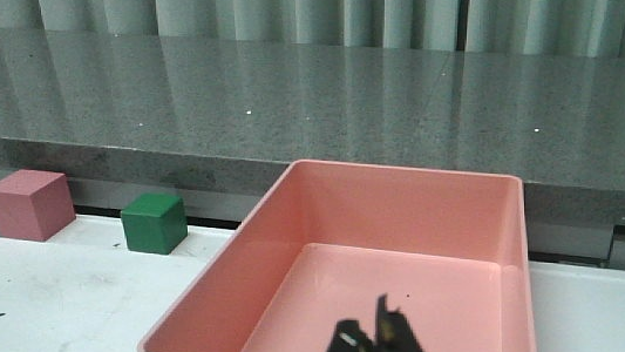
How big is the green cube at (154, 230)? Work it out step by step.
Actual span ≈ 6.7 cm
Edge pixels: (154, 194), (154, 252)
Apparent span = 252 − 194 = 58 px
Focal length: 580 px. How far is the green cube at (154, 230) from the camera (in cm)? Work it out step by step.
Depth = focal length × actual span / apparent span = 580 × 6.7 / 58 = 67.0 cm
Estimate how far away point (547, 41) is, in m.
1.13
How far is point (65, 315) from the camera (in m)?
0.55
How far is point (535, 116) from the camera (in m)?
0.78
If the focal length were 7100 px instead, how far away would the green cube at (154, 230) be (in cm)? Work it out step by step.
Depth = focal length × actual span / apparent span = 7100 × 6.7 / 58 = 820.2 cm
